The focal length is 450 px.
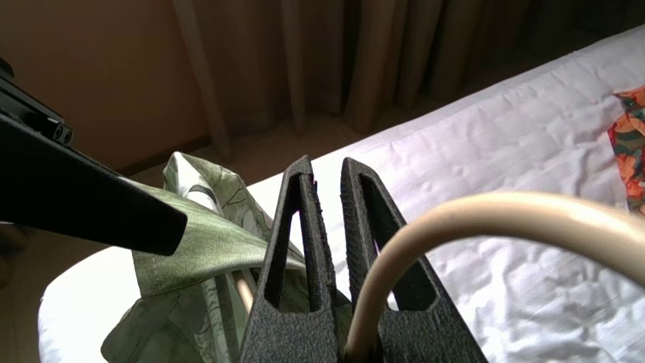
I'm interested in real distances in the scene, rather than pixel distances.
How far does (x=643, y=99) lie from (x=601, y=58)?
6.40 inches

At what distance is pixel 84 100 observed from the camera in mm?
1408

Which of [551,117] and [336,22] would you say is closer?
[551,117]

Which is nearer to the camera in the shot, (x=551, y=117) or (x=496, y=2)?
(x=551, y=117)

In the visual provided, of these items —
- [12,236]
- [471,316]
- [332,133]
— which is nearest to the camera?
[471,316]

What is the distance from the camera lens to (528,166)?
819mm

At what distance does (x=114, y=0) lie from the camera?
1.272 metres

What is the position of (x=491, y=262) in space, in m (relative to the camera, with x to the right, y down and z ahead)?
(0.262, 0.127, 0.710)

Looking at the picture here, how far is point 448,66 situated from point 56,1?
4.205ft

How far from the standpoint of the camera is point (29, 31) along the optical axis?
117.4 cm

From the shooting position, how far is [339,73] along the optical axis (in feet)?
5.910

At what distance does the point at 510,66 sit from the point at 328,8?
0.765 meters

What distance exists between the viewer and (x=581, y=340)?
0.641 meters

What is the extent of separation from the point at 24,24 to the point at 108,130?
1.511 feet

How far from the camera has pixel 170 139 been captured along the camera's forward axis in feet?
5.712

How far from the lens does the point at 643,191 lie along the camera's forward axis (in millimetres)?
761

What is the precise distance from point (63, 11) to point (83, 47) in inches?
4.84

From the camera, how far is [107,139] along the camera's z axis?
5.121 feet

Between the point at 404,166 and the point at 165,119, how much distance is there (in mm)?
1146

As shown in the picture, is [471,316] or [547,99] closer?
[471,316]

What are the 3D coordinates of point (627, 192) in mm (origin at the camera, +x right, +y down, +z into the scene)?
(516, 19, 782)

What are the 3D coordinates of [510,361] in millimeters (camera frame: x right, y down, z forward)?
(257, 248, 621)

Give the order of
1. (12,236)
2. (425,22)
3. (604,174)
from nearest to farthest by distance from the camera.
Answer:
(604,174)
(12,236)
(425,22)
